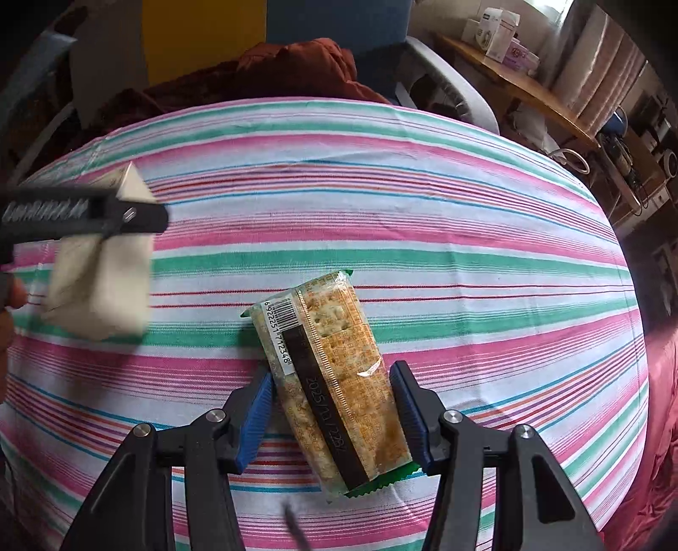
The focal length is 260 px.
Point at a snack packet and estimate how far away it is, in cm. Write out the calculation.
Position in the image: (328, 370)
Edge pixels: (282, 405), (383, 362)
Span in pixels = sqrt((383 - 282)^2 + (405 - 362)^2) = 110 px
True span ≈ 4.7 cm
Distance from the camera = focal length * true span / span in pixels = 260 * 4.7 / 110 = 11.1 cm
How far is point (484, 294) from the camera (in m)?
0.16
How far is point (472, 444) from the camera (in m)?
0.06
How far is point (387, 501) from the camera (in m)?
0.11
